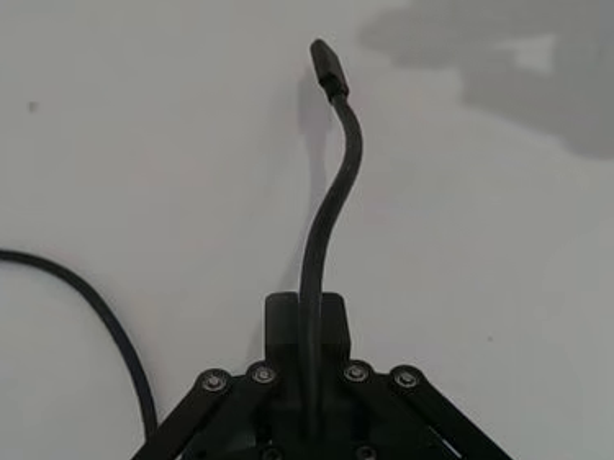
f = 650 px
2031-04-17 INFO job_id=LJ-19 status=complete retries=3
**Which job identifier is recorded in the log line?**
The recorded job identifier is LJ-19.

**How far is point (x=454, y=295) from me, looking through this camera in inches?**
9 inches

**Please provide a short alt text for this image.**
A cable with a connector at its tip extends upward from a robotic gripper over a plain surface.

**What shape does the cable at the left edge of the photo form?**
A curved arc

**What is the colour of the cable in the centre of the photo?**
The cable in the centre is black.

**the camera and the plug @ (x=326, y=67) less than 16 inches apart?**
yep

